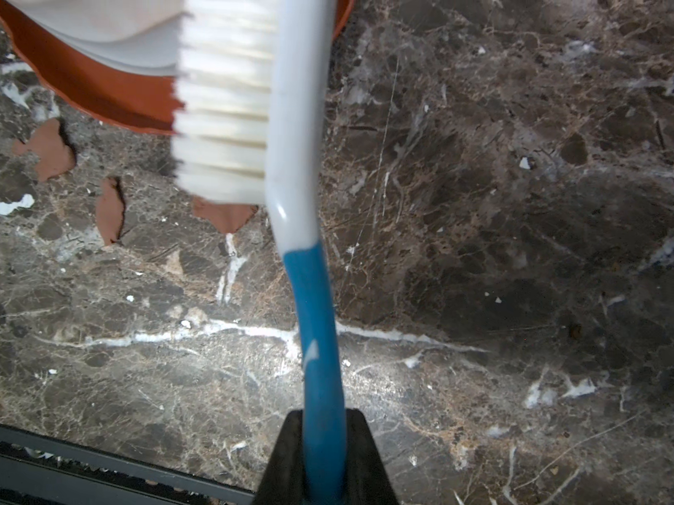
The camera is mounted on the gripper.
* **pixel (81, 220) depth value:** 171 millimeters
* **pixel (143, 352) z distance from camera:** 174 millimeters
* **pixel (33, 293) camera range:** 172 millimeters
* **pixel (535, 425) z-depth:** 181 millimeters
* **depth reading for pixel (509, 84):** 177 millimeters
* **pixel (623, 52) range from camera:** 178 millimeters
